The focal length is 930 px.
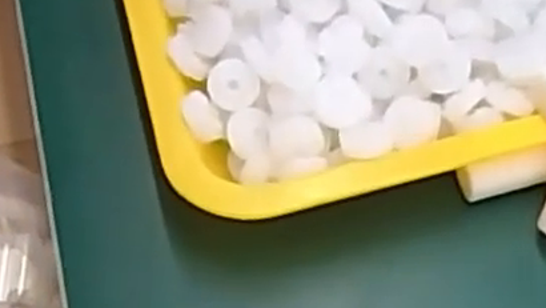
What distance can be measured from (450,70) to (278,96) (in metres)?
0.068

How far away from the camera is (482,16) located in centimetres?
36.6

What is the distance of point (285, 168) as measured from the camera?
356 mm

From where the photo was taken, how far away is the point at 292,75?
1.192 ft

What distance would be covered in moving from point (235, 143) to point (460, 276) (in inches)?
4.08

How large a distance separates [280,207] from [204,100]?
60mm

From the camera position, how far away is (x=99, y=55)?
0.442 meters

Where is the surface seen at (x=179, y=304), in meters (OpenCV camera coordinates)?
(-0.037, 0.060, 0.373)

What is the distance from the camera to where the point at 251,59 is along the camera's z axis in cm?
37.7

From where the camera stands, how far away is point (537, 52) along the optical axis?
37.2cm

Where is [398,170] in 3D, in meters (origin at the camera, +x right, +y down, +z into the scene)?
(0.047, 0.006, 0.345)

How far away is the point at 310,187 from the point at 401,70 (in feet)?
0.207

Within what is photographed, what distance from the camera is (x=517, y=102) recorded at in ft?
1.177

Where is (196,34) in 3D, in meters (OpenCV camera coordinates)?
(-0.031, -0.050, 0.391)

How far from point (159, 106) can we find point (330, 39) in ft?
0.241

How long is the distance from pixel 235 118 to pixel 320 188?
0.052 meters

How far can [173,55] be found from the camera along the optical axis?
1.273 feet

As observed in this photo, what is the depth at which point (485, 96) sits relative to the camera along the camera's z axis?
1.181 ft
